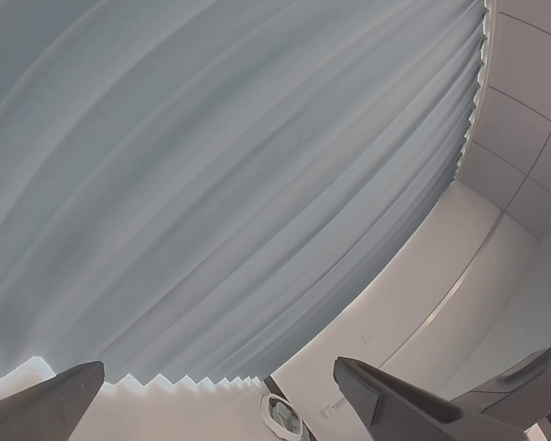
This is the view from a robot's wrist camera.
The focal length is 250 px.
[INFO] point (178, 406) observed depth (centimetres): 91.8
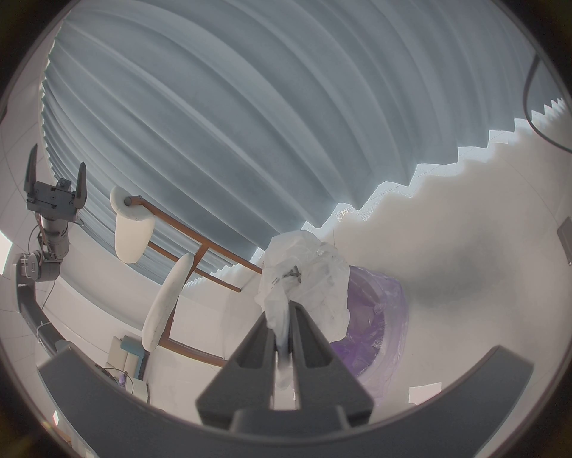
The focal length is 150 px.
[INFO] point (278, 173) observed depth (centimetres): 54.7
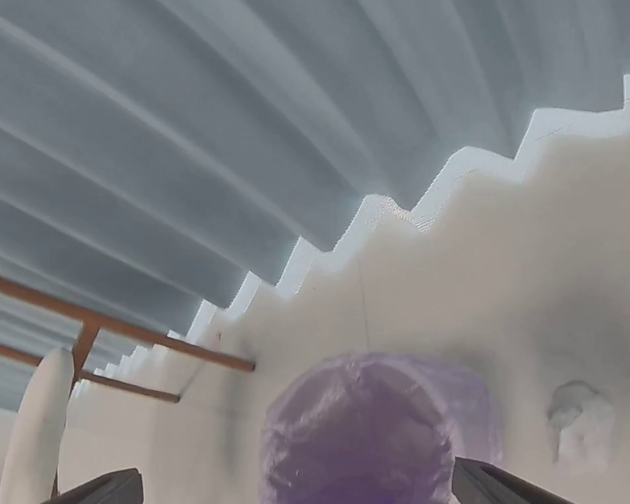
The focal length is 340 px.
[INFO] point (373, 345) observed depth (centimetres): 61.2
